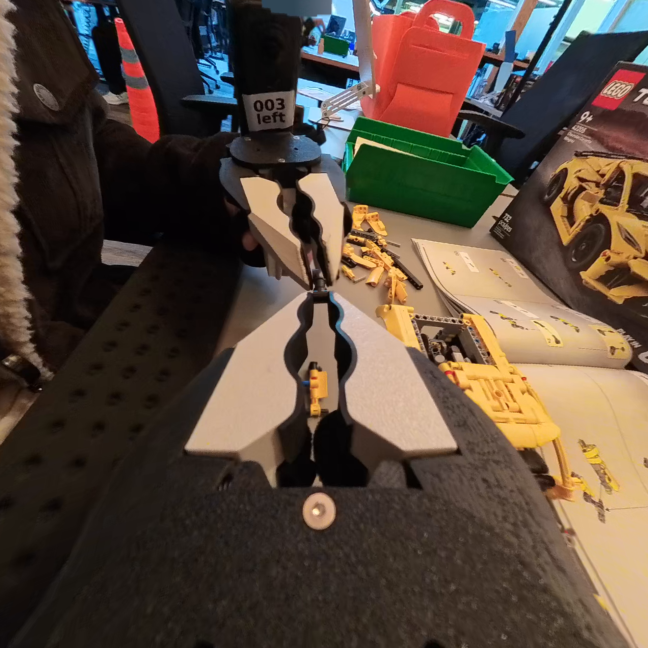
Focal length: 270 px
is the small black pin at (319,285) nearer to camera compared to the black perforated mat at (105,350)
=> yep
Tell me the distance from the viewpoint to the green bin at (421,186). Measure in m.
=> about 0.496 meters
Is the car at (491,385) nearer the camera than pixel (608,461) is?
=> yep
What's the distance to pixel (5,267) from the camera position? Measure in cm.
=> about 14.5 centimeters
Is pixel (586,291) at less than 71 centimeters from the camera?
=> yep
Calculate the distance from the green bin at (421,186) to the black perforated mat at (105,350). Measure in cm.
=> about 52.5 centimeters
